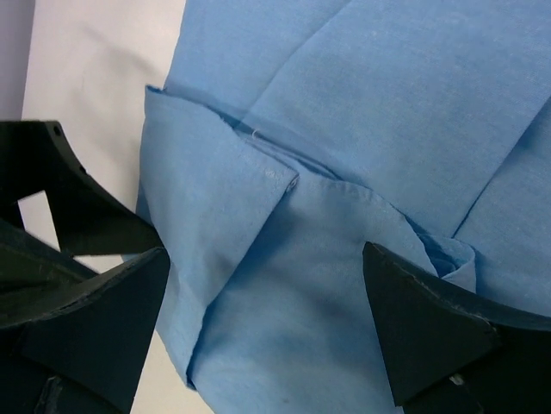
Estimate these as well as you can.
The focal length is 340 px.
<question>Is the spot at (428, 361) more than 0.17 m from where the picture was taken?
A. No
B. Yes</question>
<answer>A.</answer>
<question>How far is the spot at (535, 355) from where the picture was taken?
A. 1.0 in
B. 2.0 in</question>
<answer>B.</answer>
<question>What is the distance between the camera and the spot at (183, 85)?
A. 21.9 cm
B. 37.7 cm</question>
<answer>A.</answer>
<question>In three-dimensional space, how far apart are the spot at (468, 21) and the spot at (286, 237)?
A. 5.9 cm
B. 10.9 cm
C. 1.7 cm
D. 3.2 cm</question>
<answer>B.</answer>
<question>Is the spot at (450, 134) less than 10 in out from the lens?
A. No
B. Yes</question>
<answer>B.</answer>
